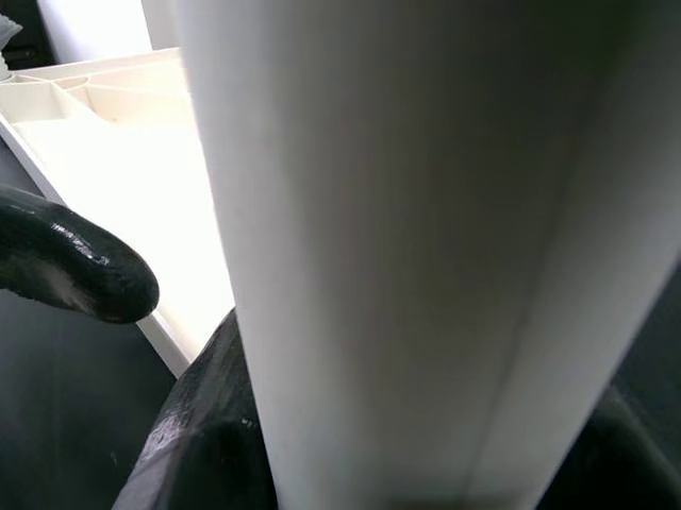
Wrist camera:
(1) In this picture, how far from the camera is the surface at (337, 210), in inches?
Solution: 1.9 inches
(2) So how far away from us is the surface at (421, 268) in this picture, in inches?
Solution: 1.9 inches
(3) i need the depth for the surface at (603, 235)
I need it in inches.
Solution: 1.8 inches
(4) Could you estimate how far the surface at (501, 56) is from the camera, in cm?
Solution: 3.7 centimetres
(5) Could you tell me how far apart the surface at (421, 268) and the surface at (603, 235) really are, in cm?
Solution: 2.0 centimetres
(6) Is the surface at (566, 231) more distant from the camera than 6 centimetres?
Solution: no
